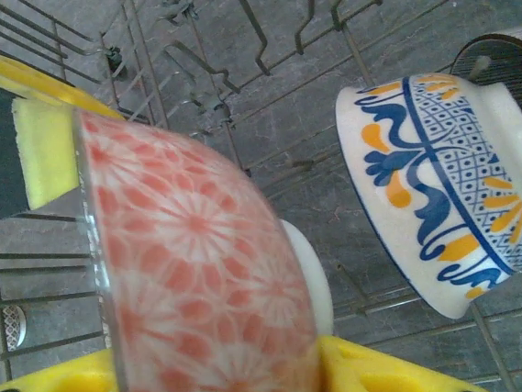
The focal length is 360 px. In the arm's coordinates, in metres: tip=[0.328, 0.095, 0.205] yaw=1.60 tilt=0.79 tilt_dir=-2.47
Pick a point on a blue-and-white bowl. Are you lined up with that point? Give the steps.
Blue-and-white bowl: pixel (433, 142)
Where the gripper would land if it went straight down: (374, 301)
Offset right in the image ~ 0.048 m
Offset up in the image ~ 0.067 m
Image right, in the arm's axes = (cos(yaw), sin(yaw)) = (cos(1.60), sin(1.60)) = (-0.029, 1.000)
Image up, in the arm's axes = (-sin(yaw), cos(yaw)) = (-1.000, -0.029)
Move = offset right * image right + offset up * image up = 0.048 * (-0.029, 1.000) + 0.067 * (-1.000, -0.029) = (-0.068, 0.046) m
Goal = tip + move = (0.328, 0.095) + (-0.068, 0.046) = (0.260, 0.141) m
Length of the move = sqrt((-0.068)**2 + 0.046**2) = 0.082 m
Lined up (within 0.02 m)? 0.082 >= 0.02, so no
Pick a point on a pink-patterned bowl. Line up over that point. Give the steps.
Pink-patterned bowl: pixel (199, 275)
Where the gripper would land if it went straight down: (374, 301)
Offset right in the image ~ 0.014 m (measured parallel to the ground, though from here the point appears left of the landing spot)
Offset up in the image ~ 0.020 m
Image right, in the arm's axes = (cos(yaw), sin(yaw)) = (cos(1.60), sin(1.60)) = (-0.029, 1.000)
Image up, in the arm's axes = (-sin(yaw), cos(yaw)) = (-1.000, -0.029)
Move = offset right * image right + offset up * image up = 0.014 * (-0.029, 1.000) + 0.020 * (-1.000, -0.029) = (-0.020, 0.013) m
Goal = tip + move = (0.328, 0.095) + (-0.020, 0.013) = (0.308, 0.108) m
Length of the move = sqrt((-0.020)**2 + 0.013**2) = 0.024 m
Lined up before the move (within 0.02 m)? 0.024 >= 0.02, so no
